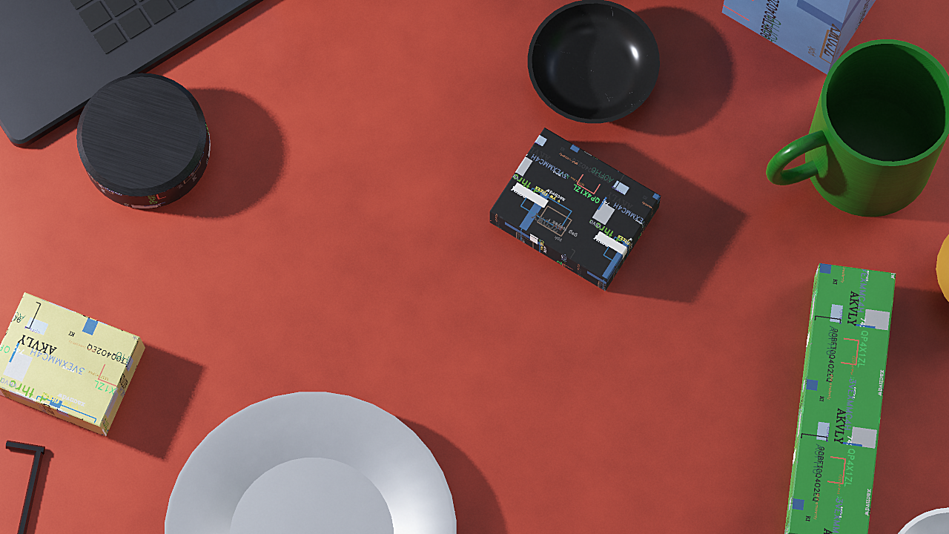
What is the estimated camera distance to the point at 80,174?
1929 mm

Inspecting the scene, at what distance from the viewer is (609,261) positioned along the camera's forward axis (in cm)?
188.0

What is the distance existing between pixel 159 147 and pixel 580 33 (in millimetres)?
291

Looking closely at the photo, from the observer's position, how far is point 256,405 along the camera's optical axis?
6.119 feet

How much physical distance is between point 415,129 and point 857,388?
339 mm

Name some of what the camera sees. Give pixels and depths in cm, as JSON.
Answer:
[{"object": "box", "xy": [574, 208], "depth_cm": 189.0}, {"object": "bowl", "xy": [593, 61], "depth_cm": 194.2}]

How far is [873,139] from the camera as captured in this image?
1924mm

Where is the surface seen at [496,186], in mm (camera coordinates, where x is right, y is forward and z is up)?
(14, 1923, 53)

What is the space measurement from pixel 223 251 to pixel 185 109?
96mm

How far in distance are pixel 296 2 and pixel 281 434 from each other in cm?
30.1

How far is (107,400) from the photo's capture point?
6.089ft

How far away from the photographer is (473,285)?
6.247 ft

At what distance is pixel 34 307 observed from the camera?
1874 millimetres

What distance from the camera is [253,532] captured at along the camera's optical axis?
6.089ft

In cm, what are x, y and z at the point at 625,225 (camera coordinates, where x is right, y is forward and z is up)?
(9.8, 188.7, 2.7)
